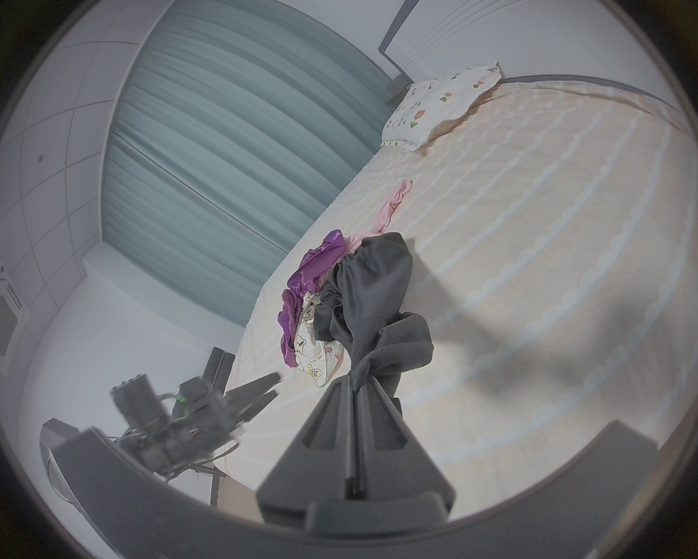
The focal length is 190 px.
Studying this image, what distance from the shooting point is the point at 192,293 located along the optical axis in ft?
7.06

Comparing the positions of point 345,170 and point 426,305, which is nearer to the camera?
point 426,305

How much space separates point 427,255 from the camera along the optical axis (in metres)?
0.32

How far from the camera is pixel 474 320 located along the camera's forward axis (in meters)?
0.20

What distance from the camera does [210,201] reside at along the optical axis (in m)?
1.44

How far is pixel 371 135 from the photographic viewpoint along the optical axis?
123.0 centimetres

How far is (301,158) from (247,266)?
1266 mm

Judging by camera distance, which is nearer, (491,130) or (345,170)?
(491,130)

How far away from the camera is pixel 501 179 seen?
24.7 cm

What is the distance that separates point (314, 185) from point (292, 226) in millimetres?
437

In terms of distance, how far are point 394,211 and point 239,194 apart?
1.55 meters

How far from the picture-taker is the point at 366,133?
1.22m

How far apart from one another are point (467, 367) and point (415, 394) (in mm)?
74

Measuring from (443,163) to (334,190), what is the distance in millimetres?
1228

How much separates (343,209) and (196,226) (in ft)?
5.54

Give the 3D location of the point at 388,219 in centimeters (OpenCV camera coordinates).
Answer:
(10.5, -15.9, 47.8)

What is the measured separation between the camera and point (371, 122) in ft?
3.83

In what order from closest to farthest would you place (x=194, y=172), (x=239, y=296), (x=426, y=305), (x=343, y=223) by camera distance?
(x=426, y=305), (x=343, y=223), (x=194, y=172), (x=239, y=296)

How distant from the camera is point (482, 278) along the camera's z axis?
0.710ft

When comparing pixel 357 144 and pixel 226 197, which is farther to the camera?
pixel 226 197

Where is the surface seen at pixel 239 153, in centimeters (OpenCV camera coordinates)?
(-87.9, -102.6, 121.2)

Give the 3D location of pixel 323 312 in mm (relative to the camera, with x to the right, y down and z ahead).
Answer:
(-50, 65, 373)

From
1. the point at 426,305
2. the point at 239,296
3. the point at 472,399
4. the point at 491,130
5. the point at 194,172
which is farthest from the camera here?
the point at 239,296
